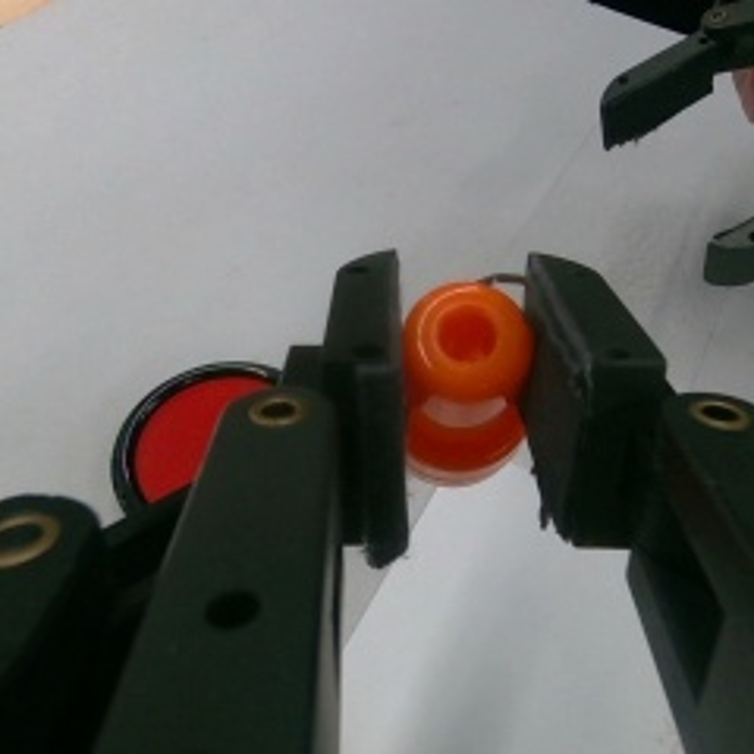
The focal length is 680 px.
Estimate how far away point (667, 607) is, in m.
0.077
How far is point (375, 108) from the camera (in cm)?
35.0
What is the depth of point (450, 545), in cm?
21.6
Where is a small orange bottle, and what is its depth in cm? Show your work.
Position in the image: (466, 340)
Edge pixels: (468, 284), (468, 482)
Size in the image = 482 - 284 = 198 px
Actual size ≈ 3.3 cm
Distance from the camera = focal length × actual size / size in the image = 680 × 3.3 / 198 = 11.3 cm
